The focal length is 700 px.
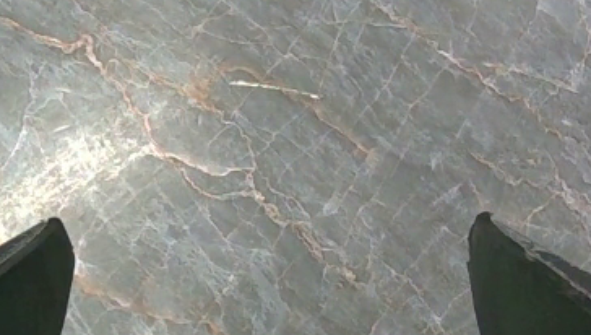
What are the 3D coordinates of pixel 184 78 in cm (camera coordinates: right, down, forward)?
(-4.2, -3.3, 26.0)

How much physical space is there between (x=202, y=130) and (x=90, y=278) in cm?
6.7

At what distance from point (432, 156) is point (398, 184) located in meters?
0.016

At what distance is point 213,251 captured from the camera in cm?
25.3

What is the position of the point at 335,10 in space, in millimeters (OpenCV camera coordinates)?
(15, -59, 266)

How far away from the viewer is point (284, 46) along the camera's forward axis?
0.263 m

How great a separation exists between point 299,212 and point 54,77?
0.341 ft

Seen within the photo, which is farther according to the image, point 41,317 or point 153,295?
point 153,295

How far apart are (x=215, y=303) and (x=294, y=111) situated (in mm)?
75

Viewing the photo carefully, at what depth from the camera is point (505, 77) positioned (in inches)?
10.42

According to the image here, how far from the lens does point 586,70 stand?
0.873 ft

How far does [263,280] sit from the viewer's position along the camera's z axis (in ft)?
0.826

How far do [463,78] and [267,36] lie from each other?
0.247 ft

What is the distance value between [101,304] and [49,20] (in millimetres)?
108

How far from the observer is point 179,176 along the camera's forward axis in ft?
0.838

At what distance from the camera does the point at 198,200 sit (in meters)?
0.255

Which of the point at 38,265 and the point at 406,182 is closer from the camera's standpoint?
the point at 38,265

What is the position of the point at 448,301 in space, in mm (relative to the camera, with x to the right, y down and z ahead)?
(55, 48, 253)

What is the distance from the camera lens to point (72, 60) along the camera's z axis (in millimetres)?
259

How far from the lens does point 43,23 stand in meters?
0.261

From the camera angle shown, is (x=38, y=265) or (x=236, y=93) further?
(x=236, y=93)
